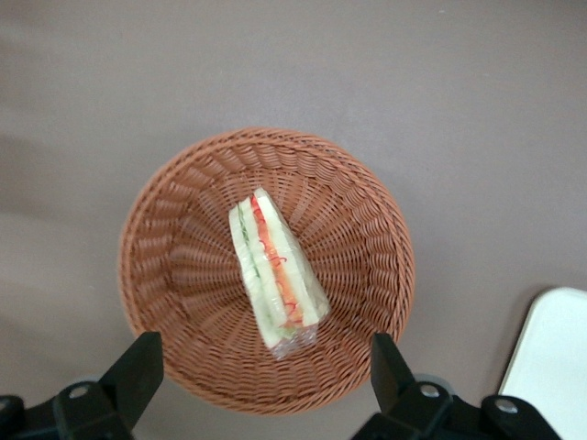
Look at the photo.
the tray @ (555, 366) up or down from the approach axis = Down
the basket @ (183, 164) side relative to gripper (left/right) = Left
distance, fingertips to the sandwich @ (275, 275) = 13.5 cm
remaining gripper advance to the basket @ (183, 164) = 18.3 cm
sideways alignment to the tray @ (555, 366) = Right 31.2 cm
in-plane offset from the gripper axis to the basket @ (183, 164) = Left 9.1 cm / up 7.9 cm
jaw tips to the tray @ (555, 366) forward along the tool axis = 22.1 cm
